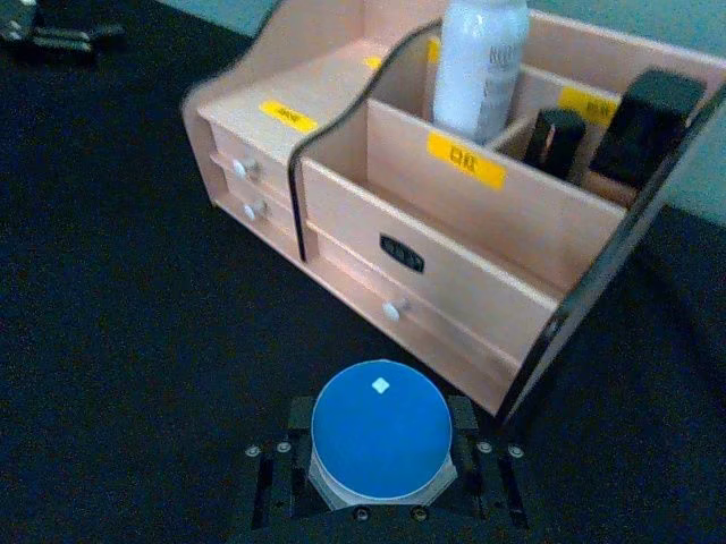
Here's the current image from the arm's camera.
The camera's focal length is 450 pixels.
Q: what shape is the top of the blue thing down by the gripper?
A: round, like a circle
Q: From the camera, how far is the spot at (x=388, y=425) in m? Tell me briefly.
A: Depth: 0.148 metres.
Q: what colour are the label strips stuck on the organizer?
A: yellow
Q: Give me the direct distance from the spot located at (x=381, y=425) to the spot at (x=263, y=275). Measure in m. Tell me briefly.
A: approx 0.192 metres
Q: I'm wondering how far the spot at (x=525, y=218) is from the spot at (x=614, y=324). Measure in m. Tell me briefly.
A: Around 0.105 metres, point to point.
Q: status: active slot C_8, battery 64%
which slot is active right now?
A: the active slot is C_8.
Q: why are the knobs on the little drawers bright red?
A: they're not red, the drawer knobs are white.
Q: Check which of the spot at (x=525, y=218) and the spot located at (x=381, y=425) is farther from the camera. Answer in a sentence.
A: That's the spot at (x=525, y=218).
